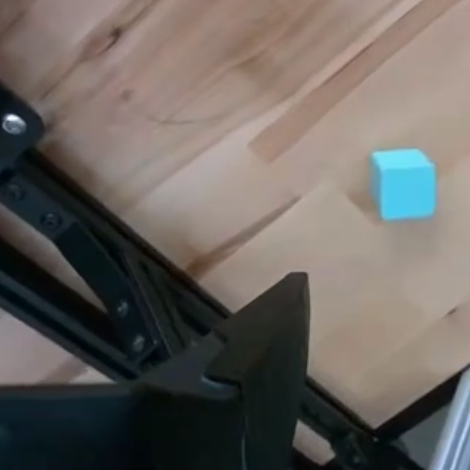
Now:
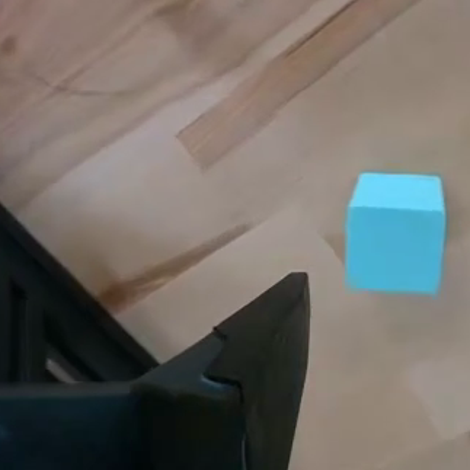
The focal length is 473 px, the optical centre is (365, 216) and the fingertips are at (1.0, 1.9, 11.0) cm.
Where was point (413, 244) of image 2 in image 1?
[419, 186]
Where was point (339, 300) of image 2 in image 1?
[360, 238]
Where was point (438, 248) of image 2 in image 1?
[432, 187]
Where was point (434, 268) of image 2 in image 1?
[430, 199]
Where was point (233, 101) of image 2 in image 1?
[288, 116]
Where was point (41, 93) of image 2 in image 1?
[149, 126]
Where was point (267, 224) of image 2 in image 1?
[311, 194]
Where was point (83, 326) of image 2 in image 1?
[183, 291]
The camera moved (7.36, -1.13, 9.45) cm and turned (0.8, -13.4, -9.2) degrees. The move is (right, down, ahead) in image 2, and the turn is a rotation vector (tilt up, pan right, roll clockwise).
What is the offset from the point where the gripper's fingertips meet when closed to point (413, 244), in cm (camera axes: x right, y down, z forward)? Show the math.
In image 1: (419, 186)
Lens distortion: small
With the camera's turn undone = (419, 186) rotated by (-0.8, 13.4, 9.2) degrees = (540, 210)
Shift in x = 540 − 413 = 127 px
Pixels from centre = 540 − 365 = 175 px
Depth = (focal length × move right − pixels from centre × move ahead) ÷ shift = (473 × 7.36 − 175 × 9.45) ÷ 127 = (3481.28 − 1653.75) ÷ 127 = 1827.53 ÷ 127 = 14.4 cm
Right of the camera = (x − centre x) × depth ÷ focal length = (413 − 365) × 14.4 ÷ 473 = 1.5 cm
Down from the camera = (y − centre y) × depth ÷ focal length = (244 − 216) × 14.4 ÷ 473 = 0.9 cm
Offset = (right, down, depth) − fingertips = (1.5, 0.9, 14.4) − (1.0, 1.9, 11.0) = (0.5, -1.0, 3.4) cm
Would the fingertips close on that exact spot? no
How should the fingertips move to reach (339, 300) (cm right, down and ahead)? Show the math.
In image 1: (360, 238)
Lens distortion: small
With the camera's turn undone = (360, 238) rotated by (-0.8, 13.4, 9.2) degrees = (468, 253)
Shift in x = 468 − 339 = 129 px
Pixels from centre = 468 − 365 = 103 px
Depth = (focal length × move right − pixels from centre × move ahead) ÷ shift = (473 × 7.36 − 103 × 9.45) ÷ 129 = (3481.28 − 973.35) ÷ 129 = 2507.93 ÷ 129 = 19.4 cm
Right of the camera = (x − centre x) × depth ÷ focal length = (339 − 365) × 19.4 ÷ 473 = -1.1 cm
Down from the camera = (y − centre y) × depth ÷ focal length = (300 − 216) × 19.4 ÷ 473 = 3.4 cm
Offset = (right, down, depth) − fingertips = (-1.1, 3.4, 19.4) − (1.0, 1.9, 11.0) = (-2.1, 1.5, 8.4) cm
Would the fingertips close on that exact spot? no
